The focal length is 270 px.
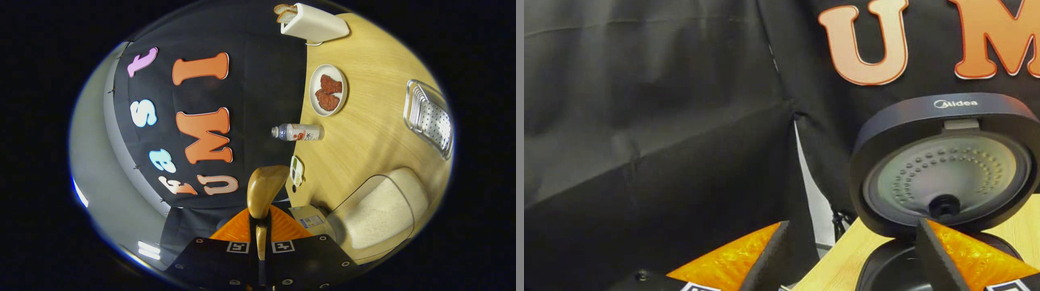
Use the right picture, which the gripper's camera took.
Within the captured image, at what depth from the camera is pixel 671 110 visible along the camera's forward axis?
0.704 meters

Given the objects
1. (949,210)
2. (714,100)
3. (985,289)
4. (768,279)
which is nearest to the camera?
(985,289)

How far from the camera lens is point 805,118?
110.4 cm

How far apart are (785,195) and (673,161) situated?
1.874ft

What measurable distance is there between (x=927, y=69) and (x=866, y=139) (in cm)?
59.6

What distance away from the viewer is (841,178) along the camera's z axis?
1148mm

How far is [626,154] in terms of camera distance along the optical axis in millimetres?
586

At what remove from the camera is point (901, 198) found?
299 mm

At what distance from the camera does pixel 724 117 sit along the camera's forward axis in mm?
843

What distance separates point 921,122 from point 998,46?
0.592 meters

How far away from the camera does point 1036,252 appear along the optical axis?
1.016 ft

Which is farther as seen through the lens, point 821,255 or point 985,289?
point 821,255

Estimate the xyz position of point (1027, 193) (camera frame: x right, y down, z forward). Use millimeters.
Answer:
(276, 76, 200)

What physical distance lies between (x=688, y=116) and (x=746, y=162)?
0.280 metres

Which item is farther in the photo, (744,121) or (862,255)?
(744,121)

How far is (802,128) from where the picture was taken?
1.128m

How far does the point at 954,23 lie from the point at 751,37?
74.7 cm

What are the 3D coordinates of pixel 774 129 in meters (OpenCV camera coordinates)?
(-0.032, -0.070, 1.025)

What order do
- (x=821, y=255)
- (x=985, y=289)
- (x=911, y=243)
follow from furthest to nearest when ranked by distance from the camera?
(x=821, y=255)
(x=911, y=243)
(x=985, y=289)

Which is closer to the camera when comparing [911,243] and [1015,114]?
[1015,114]

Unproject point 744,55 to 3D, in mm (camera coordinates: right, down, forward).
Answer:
(-154, -374, 932)

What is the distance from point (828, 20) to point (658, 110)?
2.173ft

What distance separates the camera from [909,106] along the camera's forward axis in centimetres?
20.7
